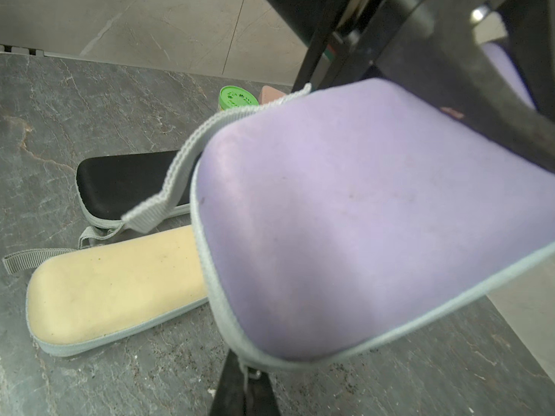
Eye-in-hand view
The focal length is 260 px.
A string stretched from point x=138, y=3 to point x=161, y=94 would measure 6.7 inches.
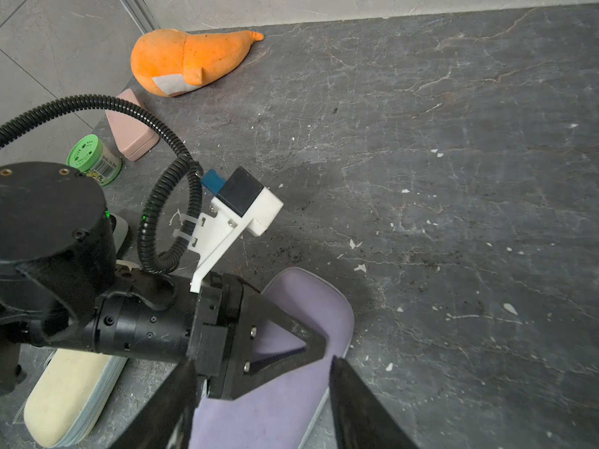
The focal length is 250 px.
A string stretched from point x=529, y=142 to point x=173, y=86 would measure 18.4 inches.
